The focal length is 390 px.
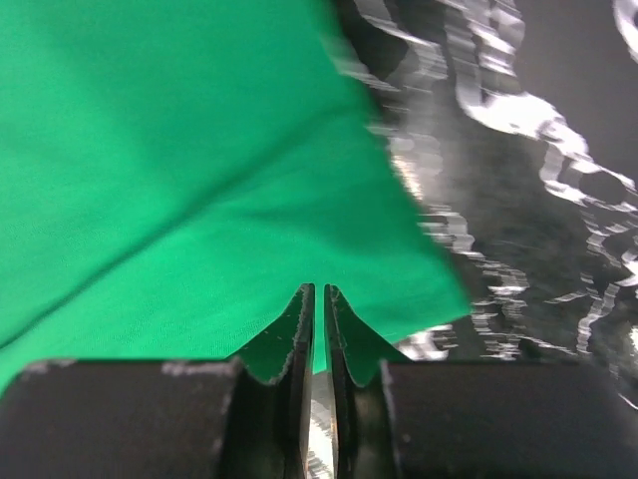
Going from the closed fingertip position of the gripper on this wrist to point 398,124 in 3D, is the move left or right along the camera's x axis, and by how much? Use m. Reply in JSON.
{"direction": "right", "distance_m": 0.032}

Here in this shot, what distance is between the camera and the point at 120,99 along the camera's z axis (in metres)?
0.155

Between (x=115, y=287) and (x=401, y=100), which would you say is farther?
(x=115, y=287)

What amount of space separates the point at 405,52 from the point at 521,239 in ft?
0.315

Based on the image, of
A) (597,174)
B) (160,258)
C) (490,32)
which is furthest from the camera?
(160,258)

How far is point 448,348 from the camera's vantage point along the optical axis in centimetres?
20.5

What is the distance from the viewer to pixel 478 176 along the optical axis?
16.2 centimetres

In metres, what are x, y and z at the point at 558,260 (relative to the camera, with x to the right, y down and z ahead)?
(0.109, 0.008, 0.178)

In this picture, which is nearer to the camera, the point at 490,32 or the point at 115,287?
the point at 490,32

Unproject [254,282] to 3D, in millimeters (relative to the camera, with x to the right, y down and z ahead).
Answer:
(-33, 19, 191)

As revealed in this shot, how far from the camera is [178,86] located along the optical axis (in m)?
0.151

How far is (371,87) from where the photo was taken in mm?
149

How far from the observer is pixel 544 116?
0.151 metres

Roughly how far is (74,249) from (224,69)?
0.378 feet

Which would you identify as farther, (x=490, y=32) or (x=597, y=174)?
(x=597, y=174)

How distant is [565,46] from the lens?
139 mm

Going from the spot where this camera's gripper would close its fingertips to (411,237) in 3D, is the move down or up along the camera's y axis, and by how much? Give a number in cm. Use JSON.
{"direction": "up", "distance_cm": 2.2}

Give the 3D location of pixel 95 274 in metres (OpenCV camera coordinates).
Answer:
(-0.114, 0.015, 0.193)

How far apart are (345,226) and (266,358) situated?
0.102 metres

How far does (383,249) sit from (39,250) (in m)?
0.167

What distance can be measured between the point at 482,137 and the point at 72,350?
237 millimetres

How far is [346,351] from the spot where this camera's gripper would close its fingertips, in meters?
0.065

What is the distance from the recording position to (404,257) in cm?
18.2

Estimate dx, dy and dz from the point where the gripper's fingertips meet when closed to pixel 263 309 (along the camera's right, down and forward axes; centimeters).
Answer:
(-2.8, 1.4, 4.9)

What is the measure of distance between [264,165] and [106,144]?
0.221ft

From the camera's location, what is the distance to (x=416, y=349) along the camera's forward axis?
20.6 cm

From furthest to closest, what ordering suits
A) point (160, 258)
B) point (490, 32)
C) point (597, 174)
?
point (160, 258) → point (597, 174) → point (490, 32)
